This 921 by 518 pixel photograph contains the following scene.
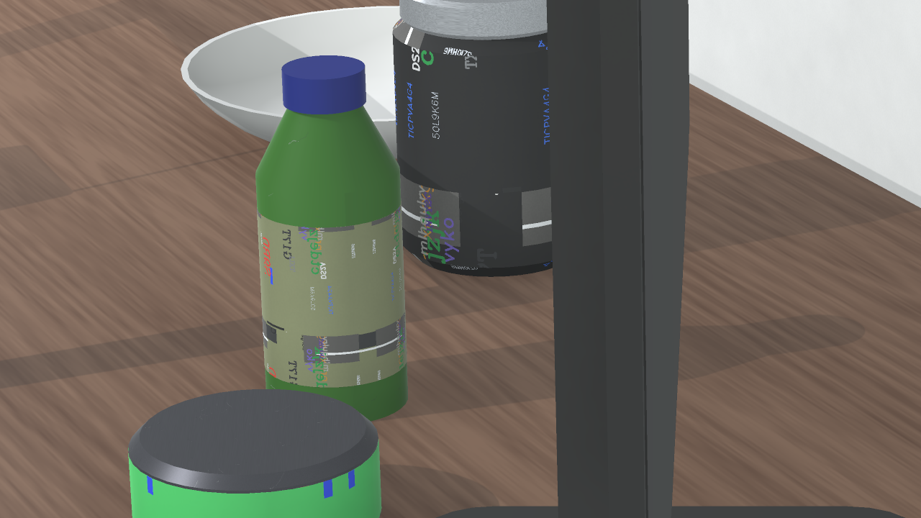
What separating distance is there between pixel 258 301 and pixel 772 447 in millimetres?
253

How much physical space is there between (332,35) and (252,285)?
0.275 metres

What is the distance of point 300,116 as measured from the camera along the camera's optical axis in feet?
4.600

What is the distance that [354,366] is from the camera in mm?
1419

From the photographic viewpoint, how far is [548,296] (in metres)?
1.547

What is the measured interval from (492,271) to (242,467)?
0.287 m

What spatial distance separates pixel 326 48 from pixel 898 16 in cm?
30.9

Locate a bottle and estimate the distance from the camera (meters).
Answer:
[332,244], 1.402 meters

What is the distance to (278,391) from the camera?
136.4cm

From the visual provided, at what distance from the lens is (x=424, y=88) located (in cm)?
154.8

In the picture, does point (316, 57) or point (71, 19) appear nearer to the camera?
point (316, 57)

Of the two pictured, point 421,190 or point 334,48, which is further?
point 334,48

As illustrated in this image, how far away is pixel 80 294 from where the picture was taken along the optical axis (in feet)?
5.134

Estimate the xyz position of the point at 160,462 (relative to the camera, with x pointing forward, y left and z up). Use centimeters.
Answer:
(130.7, 10.0, -6.8)

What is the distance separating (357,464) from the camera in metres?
1.310

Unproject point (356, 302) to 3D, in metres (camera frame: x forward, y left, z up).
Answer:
(1.411, 0.037, -0.016)

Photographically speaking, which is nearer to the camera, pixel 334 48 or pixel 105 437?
pixel 105 437

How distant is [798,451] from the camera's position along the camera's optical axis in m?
1.390
